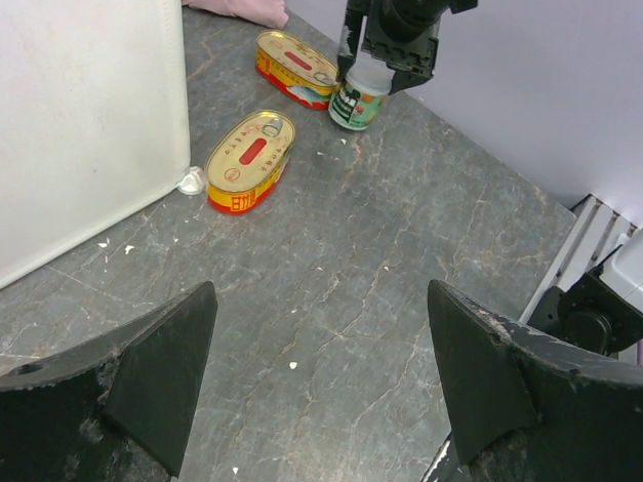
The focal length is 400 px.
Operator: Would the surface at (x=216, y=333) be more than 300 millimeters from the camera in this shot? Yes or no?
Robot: yes
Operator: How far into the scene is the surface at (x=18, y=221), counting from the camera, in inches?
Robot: ~12.6 inches
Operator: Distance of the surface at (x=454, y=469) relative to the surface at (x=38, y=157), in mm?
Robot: ~429 millimeters
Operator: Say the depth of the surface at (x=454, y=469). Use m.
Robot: ~0.357 meters
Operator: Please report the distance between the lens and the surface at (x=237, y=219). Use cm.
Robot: ~45.5 centimeters
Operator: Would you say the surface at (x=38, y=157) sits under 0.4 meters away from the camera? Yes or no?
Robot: yes
